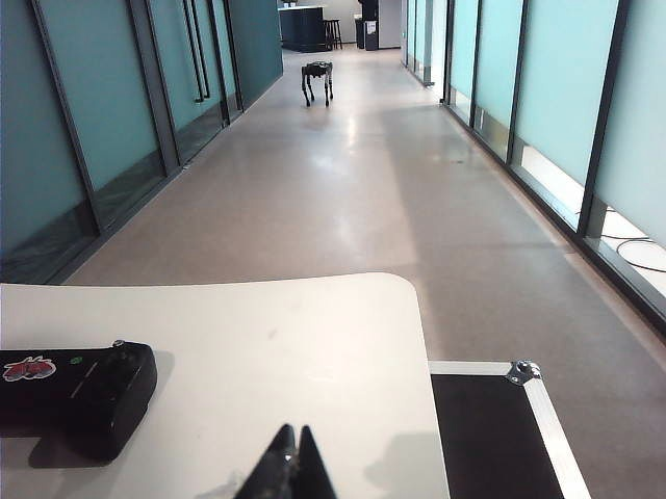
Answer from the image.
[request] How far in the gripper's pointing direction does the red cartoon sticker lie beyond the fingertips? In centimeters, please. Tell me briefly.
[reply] Still 23.8 cm.
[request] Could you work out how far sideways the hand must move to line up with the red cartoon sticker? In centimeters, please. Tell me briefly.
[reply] 27.0 cm left, roughly.
